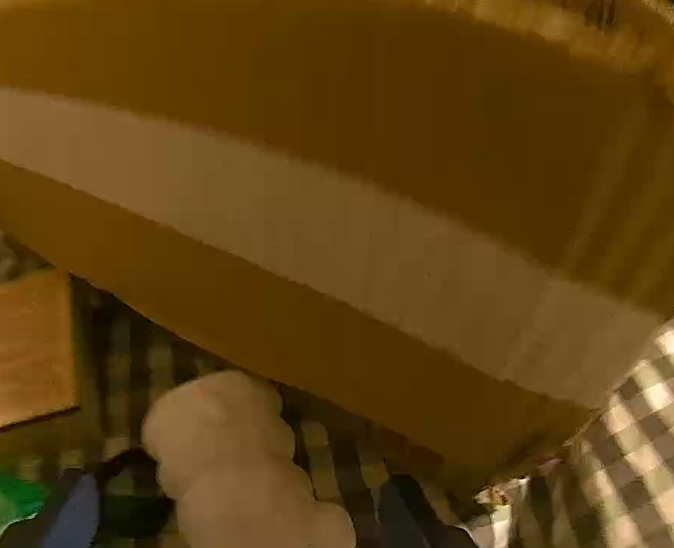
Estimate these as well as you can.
the white figurine camera range ... 13.1 cm
pixel column 364, row 113 depth estimate ... 6.8 cm
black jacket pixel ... Not in the image
shallower of pixel column 550, row 269 and pixel column 219, row 475 ... Pixel column 550, row 269
